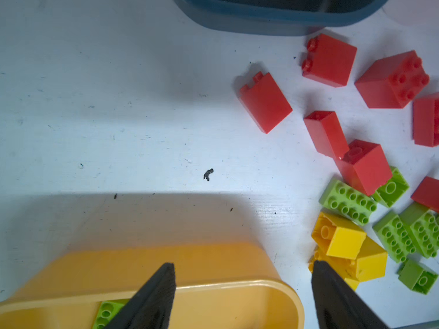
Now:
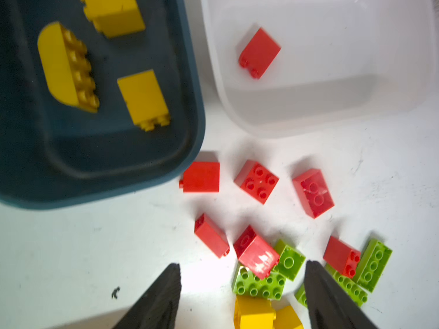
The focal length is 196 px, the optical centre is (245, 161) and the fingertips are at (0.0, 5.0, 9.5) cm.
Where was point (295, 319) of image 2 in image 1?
[377, 246]
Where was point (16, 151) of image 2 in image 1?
out of view
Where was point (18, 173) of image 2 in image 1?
out of view
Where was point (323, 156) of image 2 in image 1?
out of view
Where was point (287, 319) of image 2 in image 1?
[371, 244]
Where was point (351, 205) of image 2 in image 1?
out of view
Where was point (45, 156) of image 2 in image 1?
out of view
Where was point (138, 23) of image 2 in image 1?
out of view
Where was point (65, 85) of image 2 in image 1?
out of view
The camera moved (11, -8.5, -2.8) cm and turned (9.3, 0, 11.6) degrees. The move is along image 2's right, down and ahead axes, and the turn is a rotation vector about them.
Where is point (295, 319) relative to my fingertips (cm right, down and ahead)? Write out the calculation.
Match in image 1: (377, 246)
Lens distortion: small
Corrected for the turn = (377, 246) rotated by (-9.3, 0, -11.6) degrees = (406, 255)
Shift in x = 406 - 295 = 111 px
Pixels from centre = 406 - 245 = 161 px
Depth = (focal length · move right - pixels from centre · move ahead) / shift = (196 · 11 - 161 · (-2.8)) / 111 = (2156 - (-450.8)) / 111 = 2606.8 / 111 = 23.5 cm
Right of the camera ≈ 6.0 cm
Down from the camera ≈ 17.7 cm
From the fingertips = (right, down, depth) - fingertips = (6.0, 17.7, 23.5) - (0.0, 5.0, 9.5) = (6.0, 12.7, 14.0) cm
Would closing now pinch that exact spot? no
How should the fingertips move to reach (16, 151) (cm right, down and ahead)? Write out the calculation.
Match in image 1: out of view, so can't triangulate
Depth by eye ≈ 16.1 cm
Right of the camera = (x - centre x) · depth / focal length = (16 - 245) · 16.1 / 196 = -18.8 cm
Down from the camera = (y - centre y) · depth / focal length = (151 - 161) · 16.1 / 196 = -0.8 cm
From the fingertips = (right, down, depth) - fingertips = (-18.8, -0.8, 16.1) - (0.0, 5.0, 9.5) = (-18.8, -5.8, 6.6) cm
Would closing now pinch that exact spot? no
